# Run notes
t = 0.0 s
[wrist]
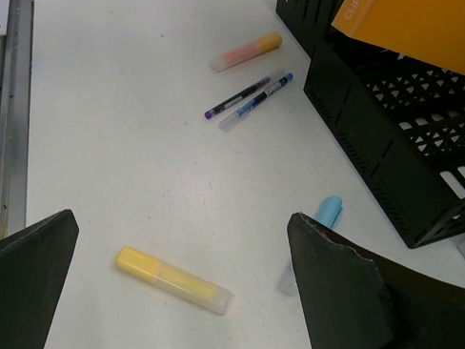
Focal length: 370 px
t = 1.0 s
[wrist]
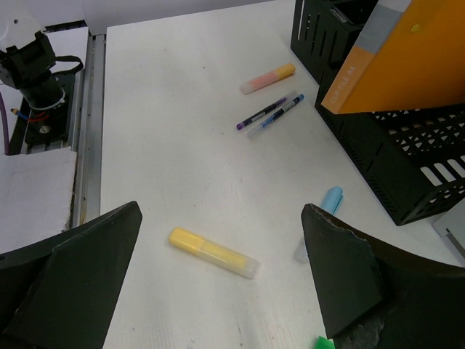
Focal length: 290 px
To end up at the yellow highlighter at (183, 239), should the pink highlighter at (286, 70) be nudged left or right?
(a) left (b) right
(a)
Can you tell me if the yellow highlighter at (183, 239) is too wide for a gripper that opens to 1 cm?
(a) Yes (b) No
(a)
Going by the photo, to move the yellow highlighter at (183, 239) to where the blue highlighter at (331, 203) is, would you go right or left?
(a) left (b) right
(b)
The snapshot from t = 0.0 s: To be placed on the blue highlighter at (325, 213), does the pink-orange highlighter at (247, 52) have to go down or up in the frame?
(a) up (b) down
(b)
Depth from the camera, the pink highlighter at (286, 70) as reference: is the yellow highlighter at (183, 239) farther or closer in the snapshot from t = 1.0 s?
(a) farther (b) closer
(b)
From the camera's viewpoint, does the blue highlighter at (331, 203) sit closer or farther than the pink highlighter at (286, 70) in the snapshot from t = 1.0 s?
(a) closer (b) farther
(a)
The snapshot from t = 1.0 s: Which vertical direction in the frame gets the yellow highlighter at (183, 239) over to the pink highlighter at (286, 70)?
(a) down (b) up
(b)
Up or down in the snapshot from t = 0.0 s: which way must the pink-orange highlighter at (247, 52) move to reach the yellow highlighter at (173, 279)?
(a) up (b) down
(b)
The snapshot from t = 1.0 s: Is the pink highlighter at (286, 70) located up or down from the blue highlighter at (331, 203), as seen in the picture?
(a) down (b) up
(b)
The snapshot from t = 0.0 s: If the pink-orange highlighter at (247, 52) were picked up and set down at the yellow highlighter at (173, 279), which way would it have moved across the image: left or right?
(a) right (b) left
(b)
